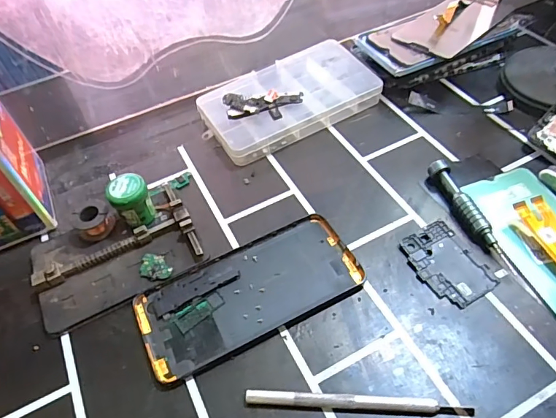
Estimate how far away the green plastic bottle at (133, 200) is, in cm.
36.2
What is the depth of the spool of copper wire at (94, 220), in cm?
36.3
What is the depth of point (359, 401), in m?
0.267
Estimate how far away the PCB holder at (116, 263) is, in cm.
34.9
